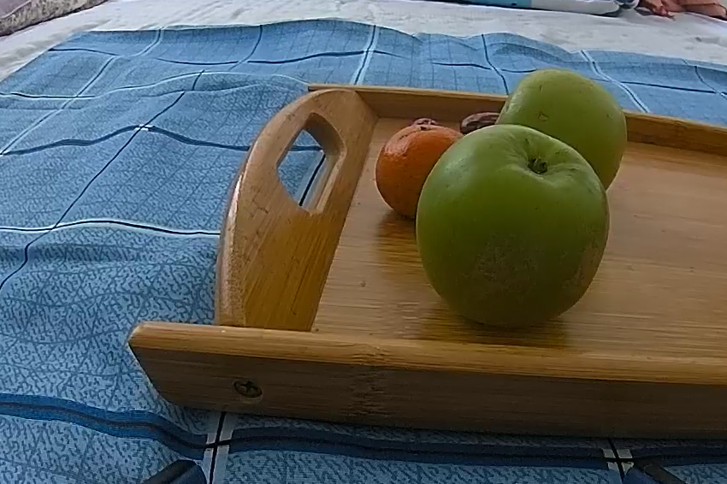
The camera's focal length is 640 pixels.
Before I do anything, I need to know how wide the green apple at (509, 208) is. Give it in inches.
=> 2.1 inches
What is the true 3D distance from the wooden tray at (689, 335) to the green apple at (509, 208)? Give it in inches.
=> 3.2 inches
Camera-to-green apple at (509, 208) range? Give it in inches.
=> 6.5 inches
